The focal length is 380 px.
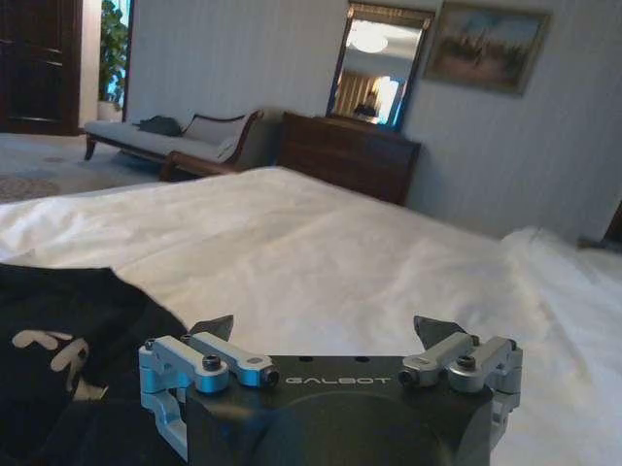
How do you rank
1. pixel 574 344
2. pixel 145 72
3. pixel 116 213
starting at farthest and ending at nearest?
pixel 145 72, pixel 116 213, pixel 574 344

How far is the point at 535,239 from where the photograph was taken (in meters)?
1.277

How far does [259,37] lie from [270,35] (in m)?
0.121

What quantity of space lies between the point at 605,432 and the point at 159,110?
4.356 meters

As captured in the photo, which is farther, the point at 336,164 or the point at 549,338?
the point at 336,164

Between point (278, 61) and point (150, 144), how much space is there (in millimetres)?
1389

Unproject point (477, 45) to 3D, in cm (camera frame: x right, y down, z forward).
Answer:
(133.8, -149.1, 295.7)

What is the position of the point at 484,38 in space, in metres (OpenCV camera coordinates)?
(1.380, -1.532, 2.932)

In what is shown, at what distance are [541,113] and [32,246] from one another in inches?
132.57

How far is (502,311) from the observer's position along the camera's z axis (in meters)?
0.772

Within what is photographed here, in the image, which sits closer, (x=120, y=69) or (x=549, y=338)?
(x=549, y=338)

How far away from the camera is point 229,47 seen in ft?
11.909

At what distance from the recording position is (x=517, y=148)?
302.3 centimetres

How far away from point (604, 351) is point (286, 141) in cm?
285.6

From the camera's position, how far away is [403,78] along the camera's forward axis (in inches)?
124.88

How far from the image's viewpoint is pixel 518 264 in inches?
44.34

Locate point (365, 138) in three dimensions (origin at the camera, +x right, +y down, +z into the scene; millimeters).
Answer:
(459, -754, 2962)

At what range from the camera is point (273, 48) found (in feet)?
11.465

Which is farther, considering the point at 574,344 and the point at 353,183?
the point at 353,183

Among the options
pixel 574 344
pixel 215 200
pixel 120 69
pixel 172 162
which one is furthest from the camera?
pixel 120 69

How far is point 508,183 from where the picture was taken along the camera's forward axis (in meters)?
3.098

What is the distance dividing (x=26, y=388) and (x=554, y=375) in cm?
67.9

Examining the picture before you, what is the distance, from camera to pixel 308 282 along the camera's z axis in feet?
2.273
